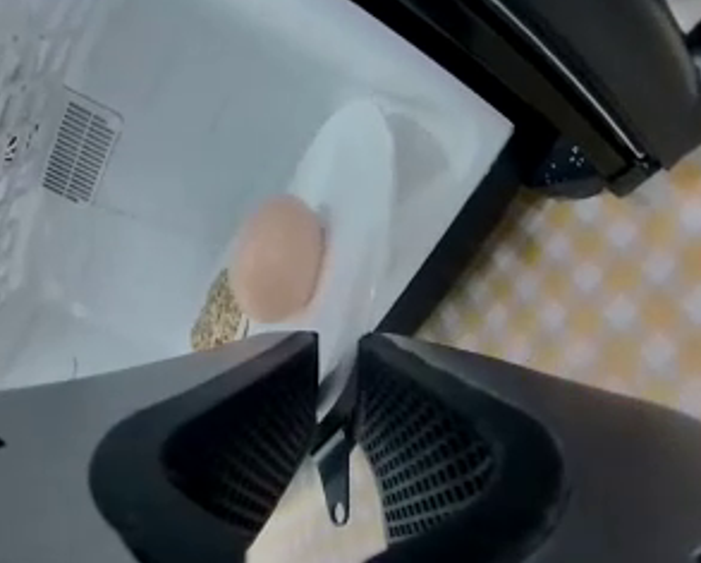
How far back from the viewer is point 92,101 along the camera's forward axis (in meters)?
0.23

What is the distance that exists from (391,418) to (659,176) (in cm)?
12.0

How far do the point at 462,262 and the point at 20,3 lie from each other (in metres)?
0.26

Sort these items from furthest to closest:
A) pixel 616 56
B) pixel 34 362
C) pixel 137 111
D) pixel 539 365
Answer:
pixel 34 362 → pixel 137 111 → pixel 539 365 → pixel 616 56

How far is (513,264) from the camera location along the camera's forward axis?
0.519 ft

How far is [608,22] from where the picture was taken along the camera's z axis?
4.8 centimetres

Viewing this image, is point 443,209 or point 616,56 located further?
point 443,209

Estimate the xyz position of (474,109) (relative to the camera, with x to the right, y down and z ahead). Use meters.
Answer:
(0.042, -0.055, 0.107)

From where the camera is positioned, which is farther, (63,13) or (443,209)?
(63,13)

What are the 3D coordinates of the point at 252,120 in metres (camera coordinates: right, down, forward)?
(-0.081, -0.127, 0.268)

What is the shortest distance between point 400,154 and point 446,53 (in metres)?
0.05

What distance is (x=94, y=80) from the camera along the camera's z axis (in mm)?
221

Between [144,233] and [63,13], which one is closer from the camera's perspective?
[63,13]

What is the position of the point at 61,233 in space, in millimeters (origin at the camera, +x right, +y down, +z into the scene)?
(-275, -28, 292)

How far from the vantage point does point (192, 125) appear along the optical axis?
26.1cm

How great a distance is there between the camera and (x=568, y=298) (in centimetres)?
13.3

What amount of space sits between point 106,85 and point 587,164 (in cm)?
32.6

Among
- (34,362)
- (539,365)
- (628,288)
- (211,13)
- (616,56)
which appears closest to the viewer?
(616,56)

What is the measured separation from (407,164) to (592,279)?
0.08 metres

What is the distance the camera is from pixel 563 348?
13.1 centimetres

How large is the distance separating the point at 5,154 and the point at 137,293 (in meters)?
0.18

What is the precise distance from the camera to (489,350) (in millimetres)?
161

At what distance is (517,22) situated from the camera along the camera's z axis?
0.188 ft
